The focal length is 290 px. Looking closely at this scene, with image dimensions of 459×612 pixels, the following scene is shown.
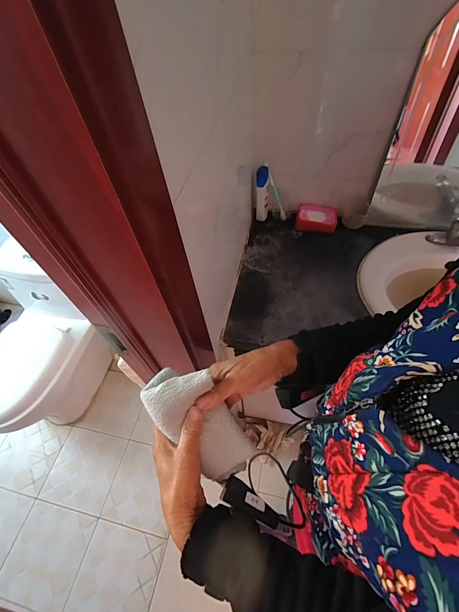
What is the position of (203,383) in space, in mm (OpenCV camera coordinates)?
(-31, 91, 346)

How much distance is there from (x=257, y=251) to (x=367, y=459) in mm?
734

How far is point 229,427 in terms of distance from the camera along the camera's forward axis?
0.37 m

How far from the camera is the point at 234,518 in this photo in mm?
329

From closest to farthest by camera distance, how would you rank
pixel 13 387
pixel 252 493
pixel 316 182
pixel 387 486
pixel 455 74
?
pixel 387 486 < pixel 252 493 < pixel 316 182 < pixel 13 387 < pixel 455 74

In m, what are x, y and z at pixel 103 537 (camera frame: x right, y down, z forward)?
(-0.492, 0.902, 1.145)

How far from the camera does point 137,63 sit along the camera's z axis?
915mm

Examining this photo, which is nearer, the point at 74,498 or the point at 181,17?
the point at 181,17

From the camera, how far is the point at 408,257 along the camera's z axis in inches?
33.17

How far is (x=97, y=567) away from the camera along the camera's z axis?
1.10m

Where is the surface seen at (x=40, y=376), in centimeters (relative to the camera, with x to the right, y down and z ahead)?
(-75.6, 28.4, 117.8)

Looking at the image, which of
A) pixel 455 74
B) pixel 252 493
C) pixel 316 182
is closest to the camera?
pixel 252 493

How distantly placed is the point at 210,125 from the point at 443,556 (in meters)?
1.26

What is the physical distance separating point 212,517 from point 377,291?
683 mm

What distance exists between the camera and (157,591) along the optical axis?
3.429 feet

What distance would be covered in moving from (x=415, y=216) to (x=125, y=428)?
4.696ft

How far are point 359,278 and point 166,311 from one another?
62.3 centimetres

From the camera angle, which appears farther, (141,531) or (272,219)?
(141,531)

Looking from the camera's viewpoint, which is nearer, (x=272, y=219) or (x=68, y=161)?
(x=68, y=161)

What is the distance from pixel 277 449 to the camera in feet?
4.16

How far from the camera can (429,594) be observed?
160mm

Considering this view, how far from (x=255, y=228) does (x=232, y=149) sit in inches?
21.93

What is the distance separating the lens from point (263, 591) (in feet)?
0.93
